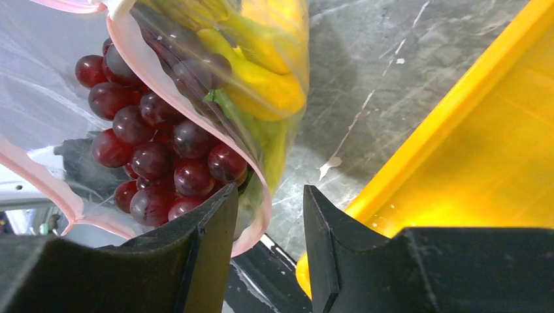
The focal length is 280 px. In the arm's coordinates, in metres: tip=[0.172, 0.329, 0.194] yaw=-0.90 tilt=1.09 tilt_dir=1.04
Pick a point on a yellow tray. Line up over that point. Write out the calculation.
Yellow tray: at (466, 176)
Spot straight below the gripper: (373, 187)
Gap right in the image ≈ 0.084 m
Gap up in the image ≈ 0.010 m
Image right, in the arm's axes = (cos(yaw), sin(yaw)) = (cos(-0.90), sin(-0.90)) = (0.622, -0.783)
Image up, in the arm's axes = (-sin(yaw), cos(yaw)) = (0.783, 0.622)
Move = gap right × image right + gap up × image up = 0.084 × (0.622, -0.783) + 0.010 × (0.783, 0.622) = (0.060, -0.060) m
New position = tip + move = (0.172, 0.329) + (0.060, -0.060) = (0.232, 0.269) m
Distance to move = √(0.060² + (-0.060)²) = 0.085 m
Already lined up (within 0.02 m)? 0.085 ≥ 0.02, so no
